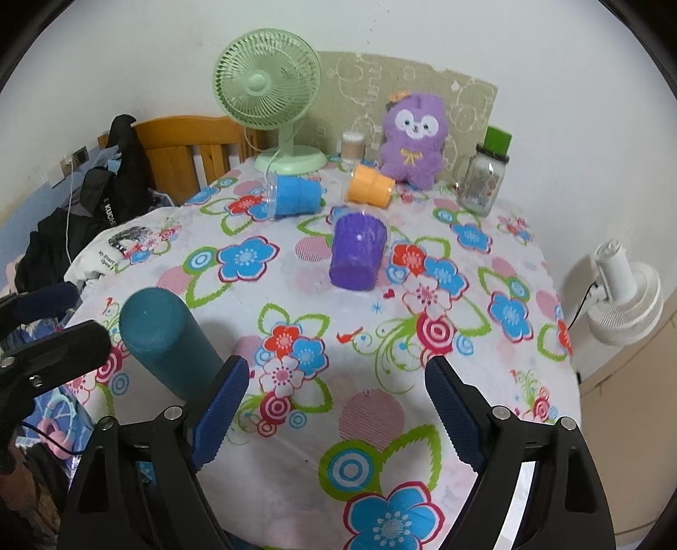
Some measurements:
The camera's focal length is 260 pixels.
> Along the camera axes (x right, y down, z forward), how far is the purple plush toy from the camera in each direction? Give signed values in cm.
(16.0, -33.8, 44.1)
> Roughly where is the green fan relative to the camera, in cm? Use x right, y down, z forward for the axes and give x, y, z.
(-12.1, -37.0, 32.5)
> Using the camera axes x right, y down, z forward, what are the x, y, z coordinates of the green lid in cm?
(29.7, -27.6, 35.5)
> Express the location of the purple cup relative to the camera as a 3D vector in cm, with the axes being x right, y down, z forward.
(2.7, -6.0, 28.7)
